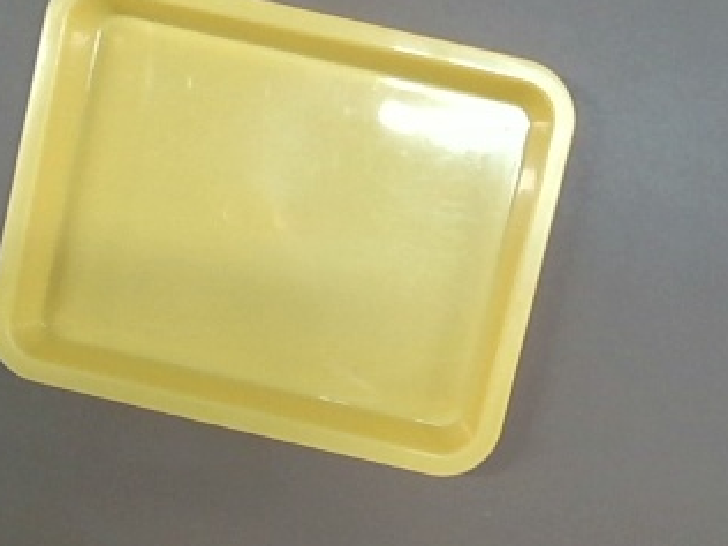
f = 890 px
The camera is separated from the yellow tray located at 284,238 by 57.9 centimeters.
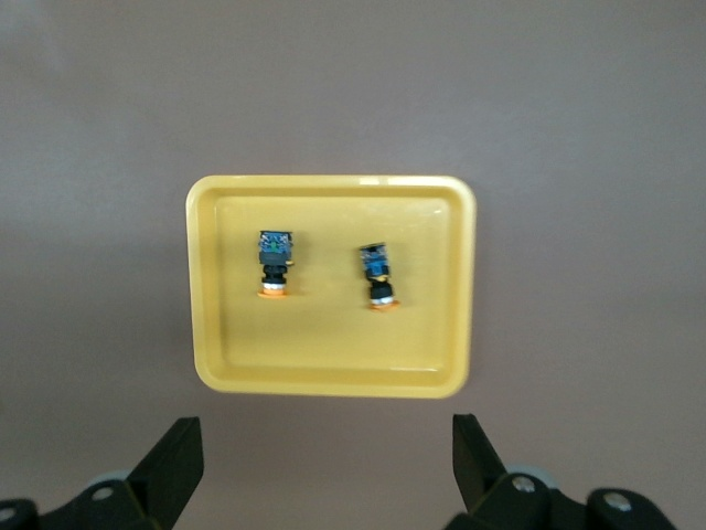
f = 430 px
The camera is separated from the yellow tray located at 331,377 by 53.2 centimeters.
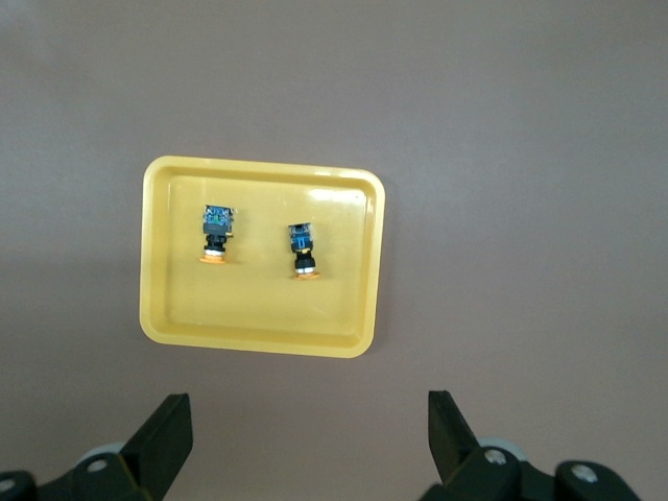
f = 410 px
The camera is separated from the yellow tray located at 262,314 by 59.4 centimeters.
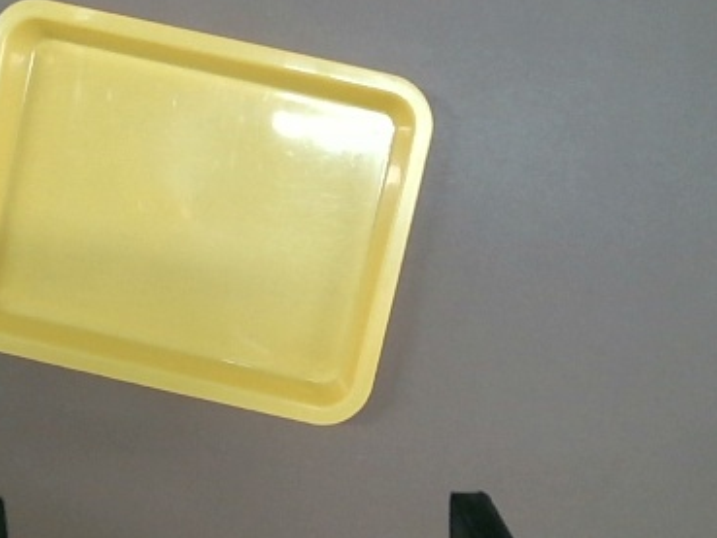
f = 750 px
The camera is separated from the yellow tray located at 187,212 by 56.7 centimeters.
